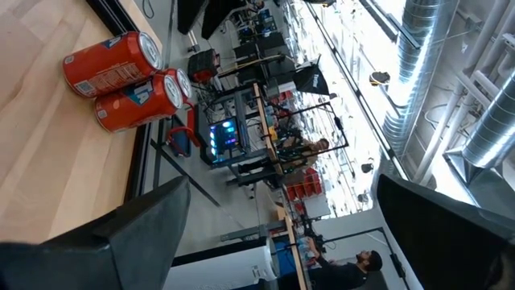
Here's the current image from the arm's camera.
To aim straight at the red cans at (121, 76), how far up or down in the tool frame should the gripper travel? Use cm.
1.5 centimetres up.
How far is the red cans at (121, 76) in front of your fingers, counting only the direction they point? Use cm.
28.2 centimetres.
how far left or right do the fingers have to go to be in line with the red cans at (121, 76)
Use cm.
20.0 centimetres to the left.
